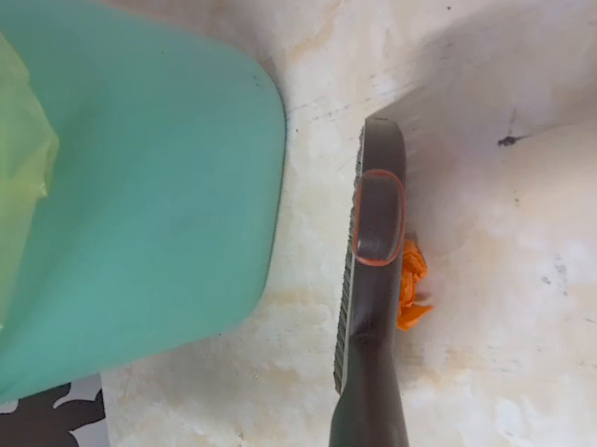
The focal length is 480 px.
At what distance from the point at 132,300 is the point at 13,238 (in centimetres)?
7.7

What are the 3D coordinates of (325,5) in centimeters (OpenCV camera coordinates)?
(1.8, -11.5, 28.2)

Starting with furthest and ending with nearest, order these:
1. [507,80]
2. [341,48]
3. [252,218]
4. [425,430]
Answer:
[252,218]
[341,48]
[425,430]
[507,80]

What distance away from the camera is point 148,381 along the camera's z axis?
0.506 meters

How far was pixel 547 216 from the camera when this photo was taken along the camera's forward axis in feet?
0.615

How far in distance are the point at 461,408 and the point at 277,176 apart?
6.69 inches

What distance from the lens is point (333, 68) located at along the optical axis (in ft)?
0.917

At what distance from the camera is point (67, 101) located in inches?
8.61

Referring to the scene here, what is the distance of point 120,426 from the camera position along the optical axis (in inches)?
22.48

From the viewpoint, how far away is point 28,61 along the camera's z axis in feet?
0.693

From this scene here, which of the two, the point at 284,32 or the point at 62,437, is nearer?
the point at 284,32

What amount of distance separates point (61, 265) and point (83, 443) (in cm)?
53.0

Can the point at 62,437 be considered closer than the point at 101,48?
No

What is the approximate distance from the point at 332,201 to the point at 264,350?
124 mm

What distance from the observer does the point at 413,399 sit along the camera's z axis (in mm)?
246

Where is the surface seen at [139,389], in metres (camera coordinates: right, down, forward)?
(-0.158, 0.163, 0.523)

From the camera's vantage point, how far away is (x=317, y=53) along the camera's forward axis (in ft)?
0.949

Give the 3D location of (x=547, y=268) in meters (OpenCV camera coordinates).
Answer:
(0.106, 0.018, 0.188)

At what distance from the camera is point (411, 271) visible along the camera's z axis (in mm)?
238

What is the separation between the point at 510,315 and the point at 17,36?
227mm

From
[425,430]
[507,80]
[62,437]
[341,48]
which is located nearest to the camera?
[507,80]

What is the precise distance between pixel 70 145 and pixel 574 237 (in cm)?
20.8

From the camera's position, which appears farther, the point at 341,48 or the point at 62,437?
the point at 62,437
